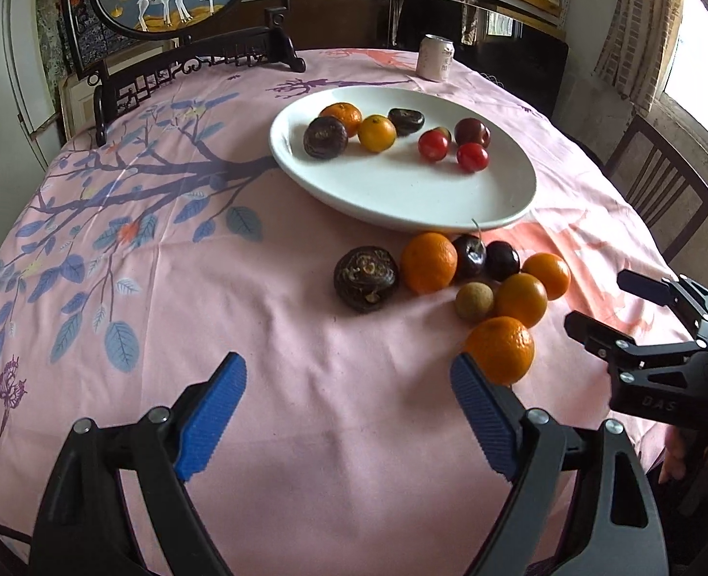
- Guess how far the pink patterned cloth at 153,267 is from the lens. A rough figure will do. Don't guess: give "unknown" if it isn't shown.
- approximately 0.18 m
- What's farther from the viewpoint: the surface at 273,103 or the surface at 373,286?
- the surface at 273,103
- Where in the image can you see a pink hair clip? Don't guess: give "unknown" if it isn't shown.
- unknown
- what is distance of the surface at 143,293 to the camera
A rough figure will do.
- approximately 0.17 m
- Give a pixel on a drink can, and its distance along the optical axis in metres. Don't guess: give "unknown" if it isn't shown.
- 435,57, 0.40 m
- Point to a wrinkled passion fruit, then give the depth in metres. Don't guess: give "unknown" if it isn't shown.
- 365,278, 0.17 m
